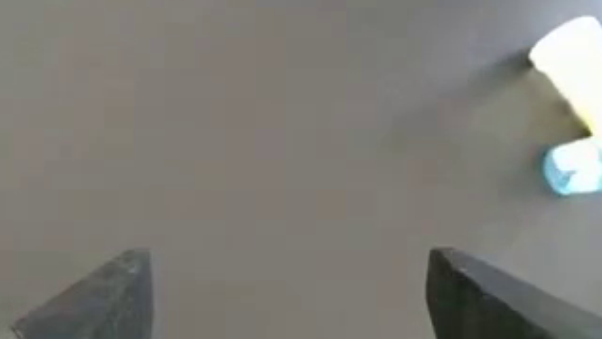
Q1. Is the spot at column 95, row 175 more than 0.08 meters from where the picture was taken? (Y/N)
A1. Y

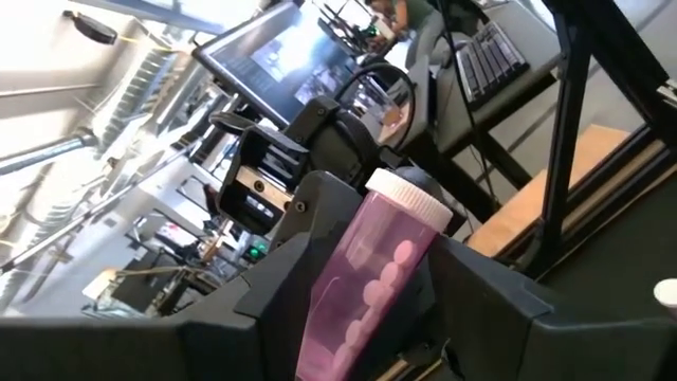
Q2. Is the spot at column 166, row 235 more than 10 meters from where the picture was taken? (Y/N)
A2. N

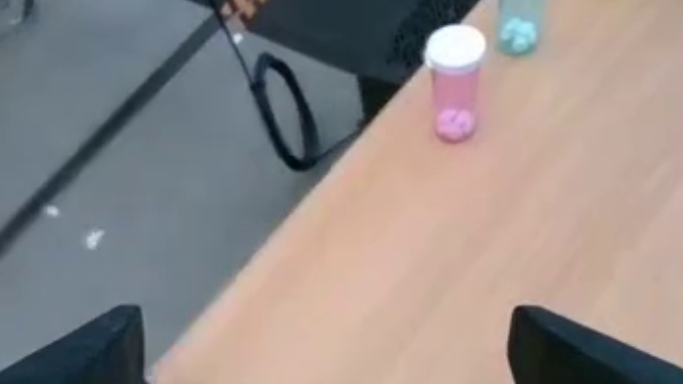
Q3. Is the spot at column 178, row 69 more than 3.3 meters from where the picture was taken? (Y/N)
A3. N

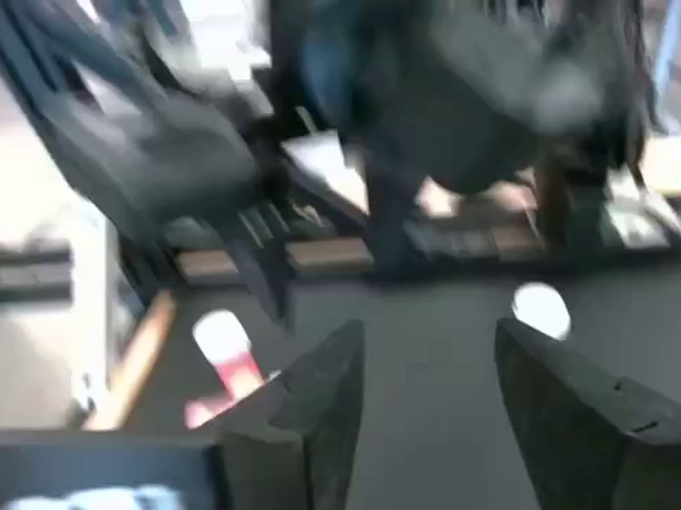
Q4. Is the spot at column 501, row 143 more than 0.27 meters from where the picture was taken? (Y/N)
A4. N

